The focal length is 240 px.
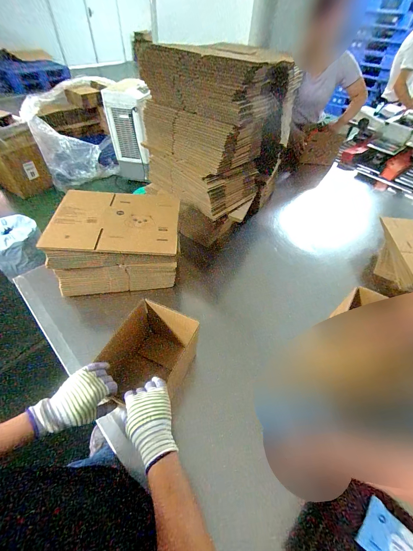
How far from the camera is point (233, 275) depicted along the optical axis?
132.3cm

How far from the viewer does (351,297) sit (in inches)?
29.63

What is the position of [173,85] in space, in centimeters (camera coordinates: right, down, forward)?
(-11.1, -64.0, 82.4)

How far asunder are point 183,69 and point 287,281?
967mm

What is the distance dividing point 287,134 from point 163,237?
3.375 feet

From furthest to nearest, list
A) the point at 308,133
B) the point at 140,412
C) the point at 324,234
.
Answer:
the point at 324,234 > the point at 308,133 > the point at 140,412

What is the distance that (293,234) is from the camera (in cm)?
231.2

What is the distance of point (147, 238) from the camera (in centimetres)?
76.6

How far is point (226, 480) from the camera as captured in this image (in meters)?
0.69

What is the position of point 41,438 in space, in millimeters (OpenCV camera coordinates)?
(-281, 278, 417)

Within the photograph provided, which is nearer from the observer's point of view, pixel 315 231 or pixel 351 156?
pixel 351 156

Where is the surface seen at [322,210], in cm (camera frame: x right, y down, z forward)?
(103.1, -57.4, 216.4)

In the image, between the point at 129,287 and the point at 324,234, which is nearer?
the point at 129,287

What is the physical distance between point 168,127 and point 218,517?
51.30 inches

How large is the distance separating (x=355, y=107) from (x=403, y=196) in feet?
2.42

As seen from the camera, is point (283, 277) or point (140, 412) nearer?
point (140, 412)

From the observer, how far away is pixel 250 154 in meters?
1.01

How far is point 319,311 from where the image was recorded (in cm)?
120.6

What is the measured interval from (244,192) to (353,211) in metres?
1.47

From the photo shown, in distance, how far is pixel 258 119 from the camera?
0.91 metres

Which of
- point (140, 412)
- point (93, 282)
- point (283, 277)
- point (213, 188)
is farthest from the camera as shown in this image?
point (283, 277)

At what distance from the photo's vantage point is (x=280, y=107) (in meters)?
0.93

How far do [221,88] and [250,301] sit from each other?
93.4 centimetres
